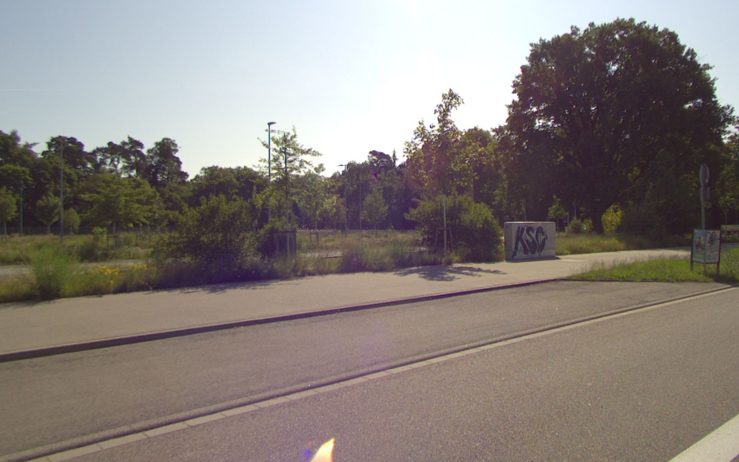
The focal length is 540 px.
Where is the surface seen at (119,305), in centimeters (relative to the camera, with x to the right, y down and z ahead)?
(-442, 126, 958)

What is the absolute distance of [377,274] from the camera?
14998 millimetres

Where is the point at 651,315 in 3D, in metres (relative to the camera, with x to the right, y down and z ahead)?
(4.53, 1.30, 8.83)

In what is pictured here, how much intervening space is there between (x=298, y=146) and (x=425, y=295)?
7.79 meters

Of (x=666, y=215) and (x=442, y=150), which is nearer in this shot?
(x=442, y=150)

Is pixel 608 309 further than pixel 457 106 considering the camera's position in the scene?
No

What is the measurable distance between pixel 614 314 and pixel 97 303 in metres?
8.99

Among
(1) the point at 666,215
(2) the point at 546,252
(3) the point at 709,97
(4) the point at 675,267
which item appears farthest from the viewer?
(3) the point at 709,97

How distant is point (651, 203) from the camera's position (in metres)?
32.5

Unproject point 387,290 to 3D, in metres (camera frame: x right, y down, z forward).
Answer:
(0.38, 1.19, 11.48)

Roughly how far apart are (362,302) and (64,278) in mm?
6022

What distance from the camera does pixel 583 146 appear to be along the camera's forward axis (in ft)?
155

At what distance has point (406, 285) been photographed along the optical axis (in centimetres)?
1240

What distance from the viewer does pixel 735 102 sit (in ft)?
160

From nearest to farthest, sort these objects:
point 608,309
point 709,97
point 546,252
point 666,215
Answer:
1. point 608,309
2. point 546,252
3. point 666,215
4. point 709,97

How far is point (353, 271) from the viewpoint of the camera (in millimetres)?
15773

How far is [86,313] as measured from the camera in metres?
8.61

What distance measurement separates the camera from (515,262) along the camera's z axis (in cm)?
1905

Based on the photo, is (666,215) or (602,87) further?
(602,87)

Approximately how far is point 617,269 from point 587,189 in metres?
32.1

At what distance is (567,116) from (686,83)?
10440 millimetres

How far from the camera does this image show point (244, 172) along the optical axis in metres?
16.6

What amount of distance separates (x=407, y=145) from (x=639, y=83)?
30.1 metres
